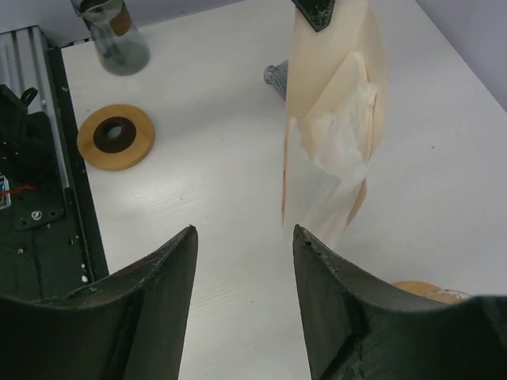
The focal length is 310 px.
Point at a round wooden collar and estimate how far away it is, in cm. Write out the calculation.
Location: (109, 152)
Opposite edges: (82, 154), (150, 120)
Span in the image = √((150 - 82)² + (154 - 120)²) = 76 px
Actual span ≈ 11.9 cm
Depth = focal length · actual span / span in the image = 310 · 11.9 / 76 = 48.5 cm
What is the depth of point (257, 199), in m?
0.472
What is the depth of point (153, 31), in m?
0.595
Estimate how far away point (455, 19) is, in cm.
57.3
